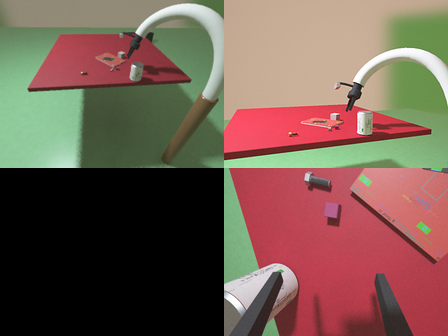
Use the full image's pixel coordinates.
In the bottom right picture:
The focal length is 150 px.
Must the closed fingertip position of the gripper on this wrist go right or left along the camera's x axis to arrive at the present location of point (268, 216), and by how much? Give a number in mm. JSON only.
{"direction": "left", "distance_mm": 106}

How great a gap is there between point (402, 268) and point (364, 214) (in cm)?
9.3

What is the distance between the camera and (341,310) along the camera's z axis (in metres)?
0.246

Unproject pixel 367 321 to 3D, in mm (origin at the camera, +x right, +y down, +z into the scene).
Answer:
(52, 113, 237)

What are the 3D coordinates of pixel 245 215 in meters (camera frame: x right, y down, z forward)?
(-0.160, -0.064, 0.257)

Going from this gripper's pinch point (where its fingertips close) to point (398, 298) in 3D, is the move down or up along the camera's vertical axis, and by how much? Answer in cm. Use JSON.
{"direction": "down", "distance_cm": 4.7}

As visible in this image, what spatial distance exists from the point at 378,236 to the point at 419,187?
0.074 meters

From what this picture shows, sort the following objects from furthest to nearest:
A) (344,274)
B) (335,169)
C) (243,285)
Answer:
(344,274), (335,169), (243,285)

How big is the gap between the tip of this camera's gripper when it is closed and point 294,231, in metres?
0.133

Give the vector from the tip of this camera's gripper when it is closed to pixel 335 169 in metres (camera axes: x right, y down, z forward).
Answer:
(0.006, -0.138, 0.069)

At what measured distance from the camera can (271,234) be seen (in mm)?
250

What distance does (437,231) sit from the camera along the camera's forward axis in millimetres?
177

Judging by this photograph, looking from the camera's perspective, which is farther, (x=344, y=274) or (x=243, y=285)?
(x=344, y=274)

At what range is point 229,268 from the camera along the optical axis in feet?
4.502

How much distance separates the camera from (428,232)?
0.180 m

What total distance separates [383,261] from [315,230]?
0.112 m

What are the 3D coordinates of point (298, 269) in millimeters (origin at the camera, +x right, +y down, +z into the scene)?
(-64, 30, 251)

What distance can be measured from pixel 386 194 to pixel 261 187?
19.6 centimetres

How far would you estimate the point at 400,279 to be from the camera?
21.0 cm

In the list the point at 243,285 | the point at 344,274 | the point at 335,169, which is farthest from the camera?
the point at 344,274

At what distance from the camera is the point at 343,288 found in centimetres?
23.6

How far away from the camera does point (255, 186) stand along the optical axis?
23.9cm

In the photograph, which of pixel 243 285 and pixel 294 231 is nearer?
pixel 243 285

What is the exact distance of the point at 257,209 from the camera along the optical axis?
0.248 meters

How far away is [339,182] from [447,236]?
0.154 metres

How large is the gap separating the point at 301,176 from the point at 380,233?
0.144 meters
